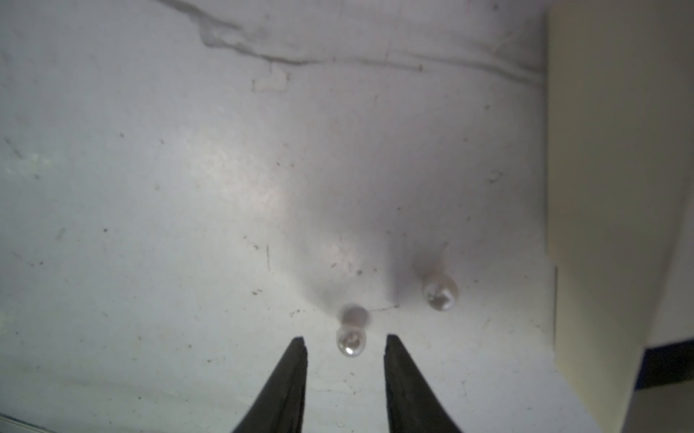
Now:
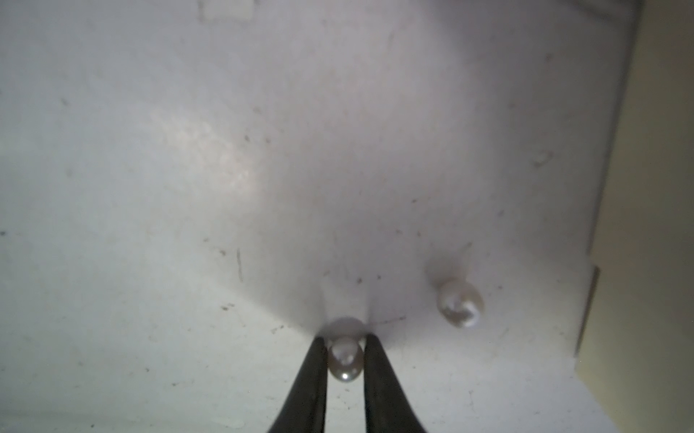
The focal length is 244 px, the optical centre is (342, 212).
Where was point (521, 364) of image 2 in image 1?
[505, 355]
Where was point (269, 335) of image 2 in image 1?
[287, 317]
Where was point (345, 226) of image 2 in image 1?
[348, 228]
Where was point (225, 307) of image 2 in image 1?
[254, 292]
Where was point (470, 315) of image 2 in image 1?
[446, 299]
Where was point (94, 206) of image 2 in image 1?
[170, 211]
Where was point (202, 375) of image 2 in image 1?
[232, 353]
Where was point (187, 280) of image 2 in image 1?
[227, 269]
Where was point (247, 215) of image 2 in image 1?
[275, 218]
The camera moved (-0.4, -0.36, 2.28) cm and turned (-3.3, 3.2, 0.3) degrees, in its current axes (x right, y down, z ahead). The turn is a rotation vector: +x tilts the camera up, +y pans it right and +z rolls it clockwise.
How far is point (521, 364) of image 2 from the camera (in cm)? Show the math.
Same point in image 1: (505, 355)
Lens distortion: small, but non-square pixels can throw off triangulation
Estimated depth ≈ 11.0 cm
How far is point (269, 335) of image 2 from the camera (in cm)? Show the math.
Same point in image 1: (287, 317)
Lens distortion: small, but non-square pixels can throw off triangulation
Estimated depth ≈ 9.3 cm
